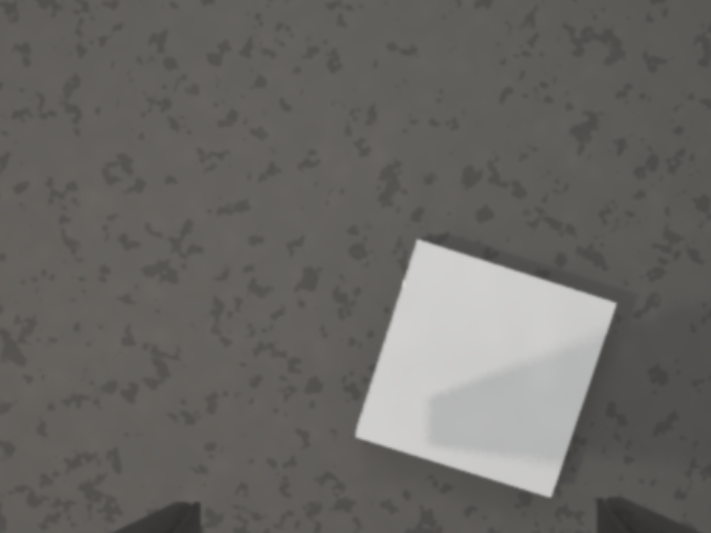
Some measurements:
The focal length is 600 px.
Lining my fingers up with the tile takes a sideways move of 0.9 in right.
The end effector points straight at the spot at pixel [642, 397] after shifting 2.6 in right and 0.3 in up.
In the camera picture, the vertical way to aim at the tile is up.
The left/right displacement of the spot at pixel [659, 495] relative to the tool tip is 2.8 in right.
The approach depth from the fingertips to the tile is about 1.9 in.
